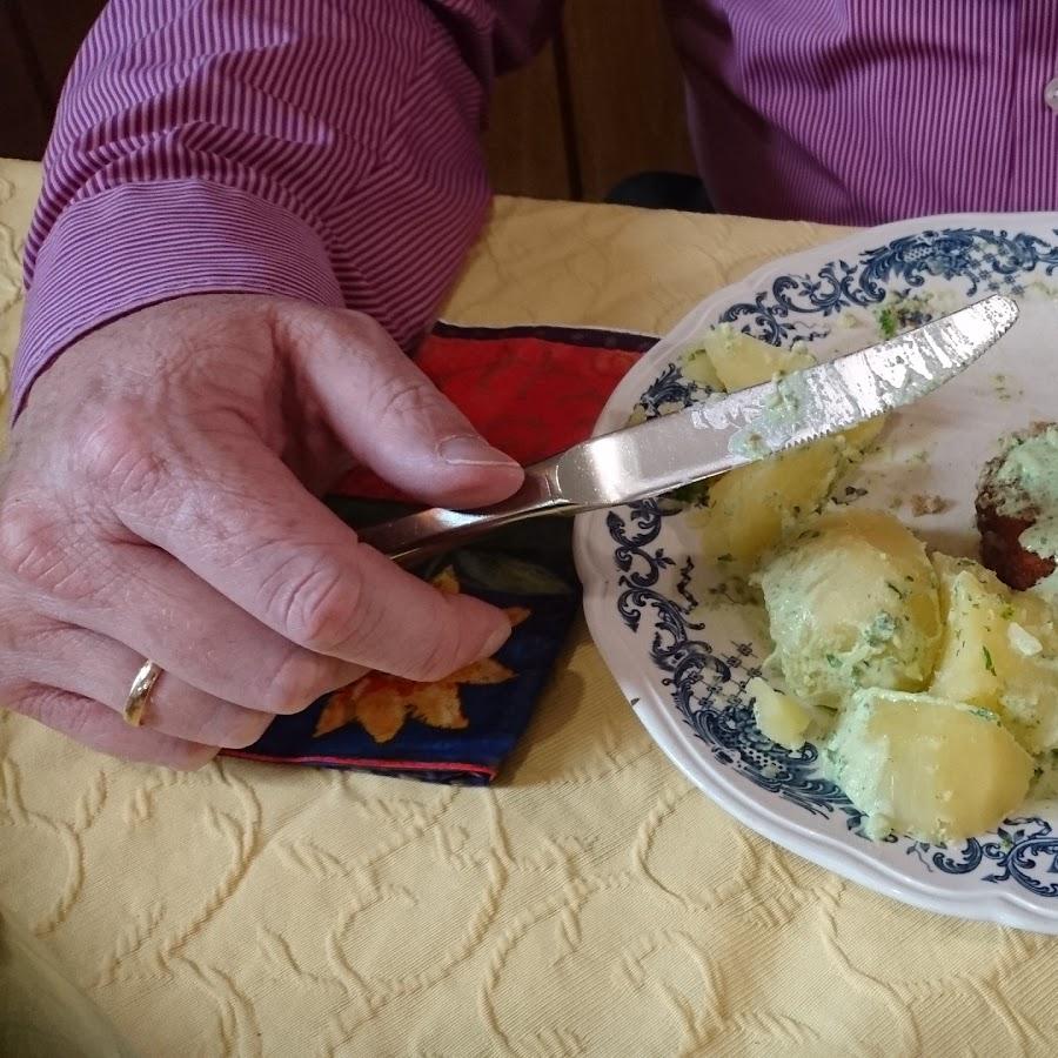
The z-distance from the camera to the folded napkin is 483 millimeters.
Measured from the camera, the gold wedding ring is 436 millimeters away.
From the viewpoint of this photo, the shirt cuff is 479 millimeters away.
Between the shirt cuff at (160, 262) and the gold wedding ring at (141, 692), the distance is 122 millimeters.
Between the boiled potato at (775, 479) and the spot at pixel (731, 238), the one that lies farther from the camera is the spot at pixel (731, 238).
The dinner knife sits 452 millimeters from the camera.
